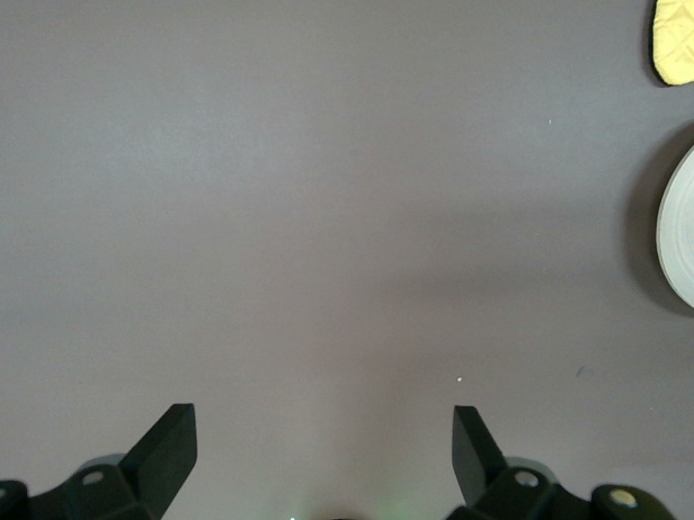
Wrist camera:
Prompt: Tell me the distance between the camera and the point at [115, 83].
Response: Approx. 0.578 m.

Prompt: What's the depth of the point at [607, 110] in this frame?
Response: Approx. 0.592 m.

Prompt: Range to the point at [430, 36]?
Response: Approx. 0.571 m.

